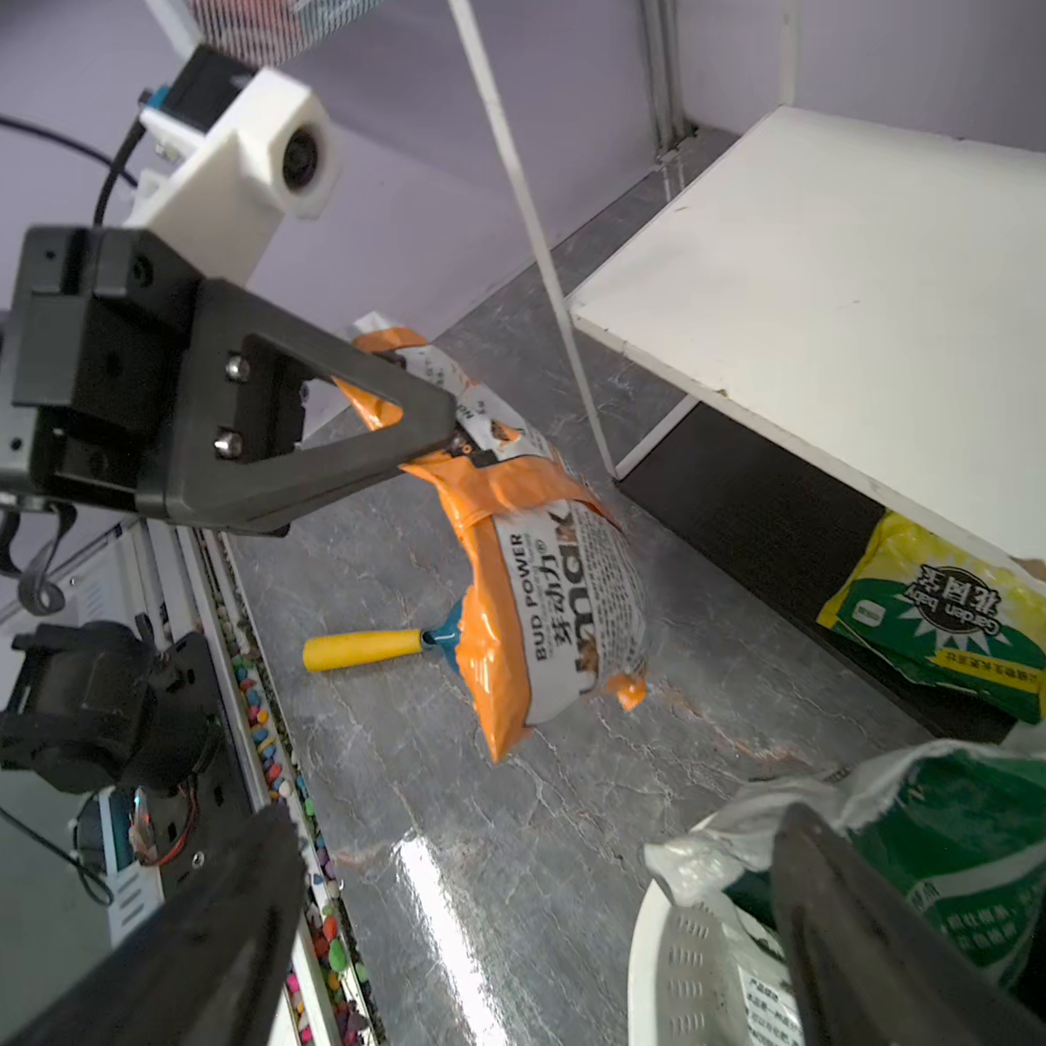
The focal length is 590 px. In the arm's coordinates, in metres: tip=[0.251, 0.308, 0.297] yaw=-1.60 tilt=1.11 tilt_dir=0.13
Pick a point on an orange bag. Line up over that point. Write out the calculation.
Orange bag: pixel (555, 601)
Spot straight below the gripper: (665, 919)
Gap right in the picture ≈ -0.009 m
Gap up in the picture ≈ 0.070 m
Picture right, in the arm's axes = (cos(yaw), sin(yaw)) = (cos(-1.60), sin(-1.60)) = (-0.029, -1.000)
Picture up, in the arm's axes = (-sin(yaw), cos(yaw)) = (1.000, -0.029)
Move = gap right * picture right + gap up * picture up = -0.009 * (-0.029, -1.000) + 0.070 * (1.000, -0.029) = (0.070, 0.007) m
Target = tip + move = (0.251, 0.308) + (0.070, 0.007) = (0.321, 0.315) m
Length of the move = sqrt(0.070^2 + 0.007^2) = 0.070 m
Lined up before the move (within 0.02 m)? 0.070 >= 0.02, so no
